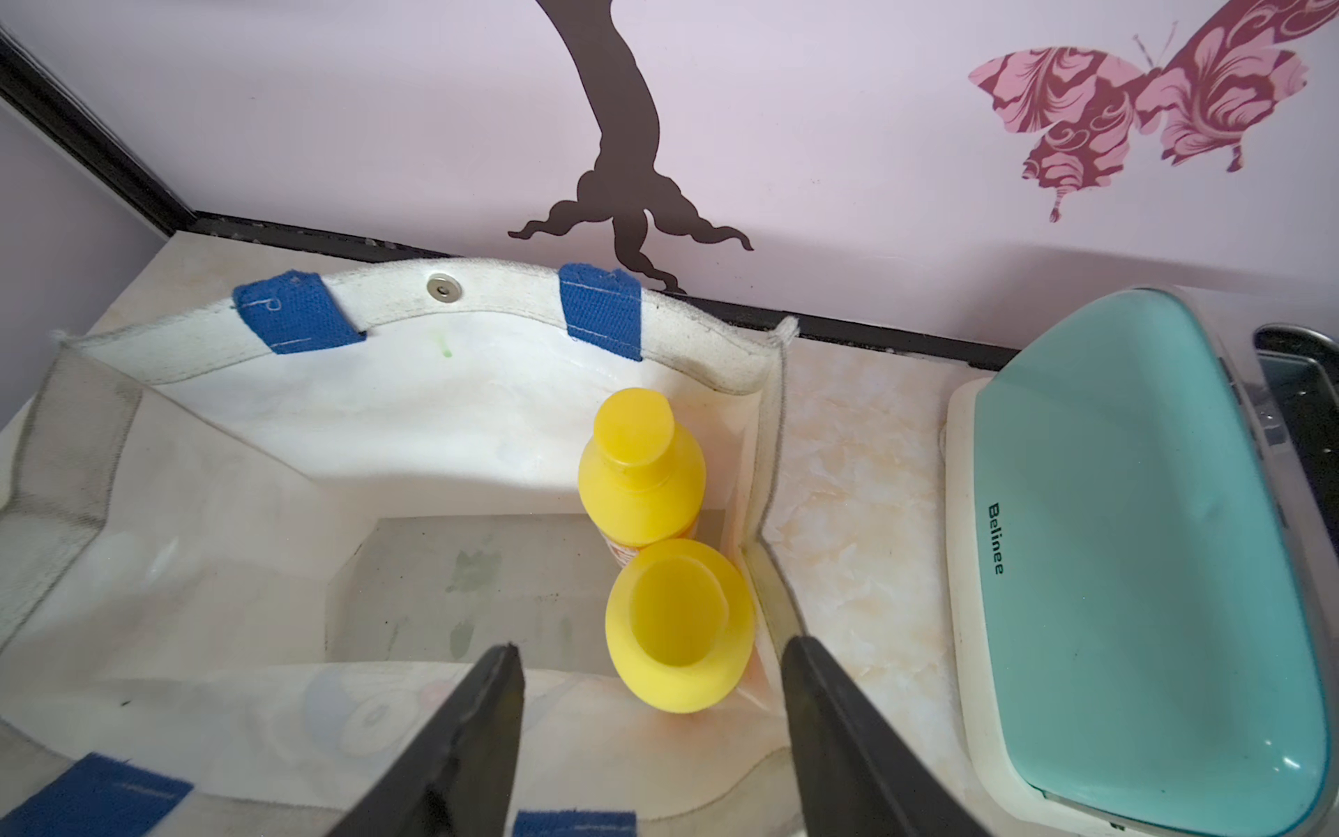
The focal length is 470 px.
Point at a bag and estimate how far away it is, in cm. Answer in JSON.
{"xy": [286, 521], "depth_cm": 28.7}
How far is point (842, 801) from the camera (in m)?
0.071
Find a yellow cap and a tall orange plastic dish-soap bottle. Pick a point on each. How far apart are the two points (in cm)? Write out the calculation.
Yellow cap: at (681, 605), depth ≈ 15.0 cm
Tall orange plastic dish-soap bottle: at (644, 466), depth ≈ 15.7 cm
Difference across the image ≈ 4.2 cm
Depth difference = 15.7 − 15.0 = 0.7 cm
Total distance = √(difference across the image² + depth difference²) = √(4.2² + 0.7²) = 4.3 cm
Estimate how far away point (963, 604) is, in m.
0.324
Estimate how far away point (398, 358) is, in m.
0.250
